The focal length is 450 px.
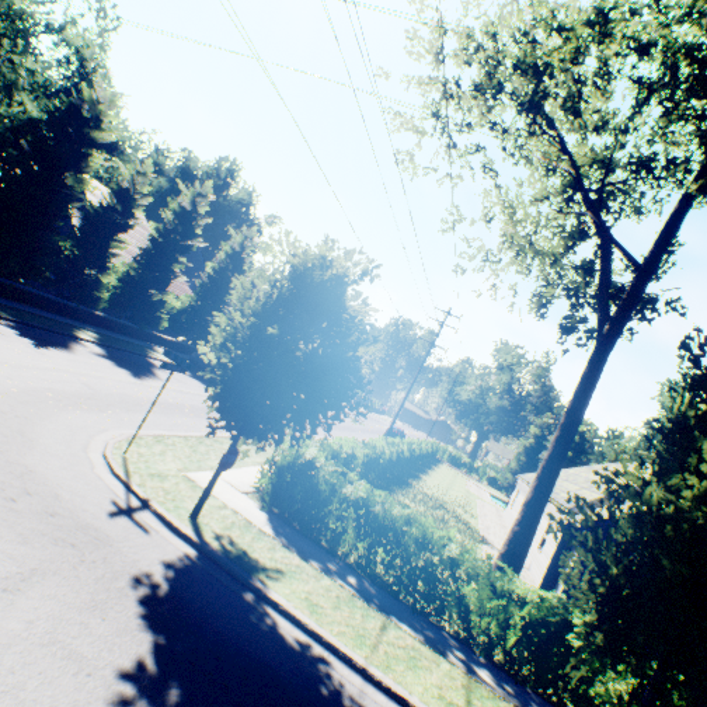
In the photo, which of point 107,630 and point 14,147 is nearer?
point 107,630

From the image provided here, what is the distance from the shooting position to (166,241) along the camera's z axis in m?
27.9

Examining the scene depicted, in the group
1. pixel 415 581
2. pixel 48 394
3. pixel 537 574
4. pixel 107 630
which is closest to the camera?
pixel 107 630

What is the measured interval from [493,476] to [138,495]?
60800mm

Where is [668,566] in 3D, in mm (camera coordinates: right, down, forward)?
(4286, 2861, 6199)

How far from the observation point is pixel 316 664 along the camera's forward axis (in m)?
7.13

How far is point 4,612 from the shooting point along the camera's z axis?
17.2 ft

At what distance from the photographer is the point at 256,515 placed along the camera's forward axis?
11.1 m

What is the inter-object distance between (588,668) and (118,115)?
34.1 m

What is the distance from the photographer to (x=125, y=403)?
14625 mm

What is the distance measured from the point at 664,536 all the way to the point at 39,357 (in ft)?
55.1

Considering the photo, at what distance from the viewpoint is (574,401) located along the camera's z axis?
13.1 meters

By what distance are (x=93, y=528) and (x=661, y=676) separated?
8964mm

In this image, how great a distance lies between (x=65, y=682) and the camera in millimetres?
4829

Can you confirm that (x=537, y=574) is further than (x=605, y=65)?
Yes

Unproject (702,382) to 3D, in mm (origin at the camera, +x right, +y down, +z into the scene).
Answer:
(6004, 475, 7587)

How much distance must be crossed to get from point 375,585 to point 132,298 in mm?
23030

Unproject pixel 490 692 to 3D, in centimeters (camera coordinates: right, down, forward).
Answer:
(254, 621, 871)

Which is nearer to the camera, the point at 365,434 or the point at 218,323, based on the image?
the point at 218,323

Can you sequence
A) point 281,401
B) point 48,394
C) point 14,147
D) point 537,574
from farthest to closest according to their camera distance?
1. point 14,147
2. point 537,574
3. point 48,394
4. point 281,401

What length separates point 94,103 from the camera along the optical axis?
2015cm

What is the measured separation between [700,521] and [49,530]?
9350 millimetres

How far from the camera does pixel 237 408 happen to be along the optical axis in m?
8.96
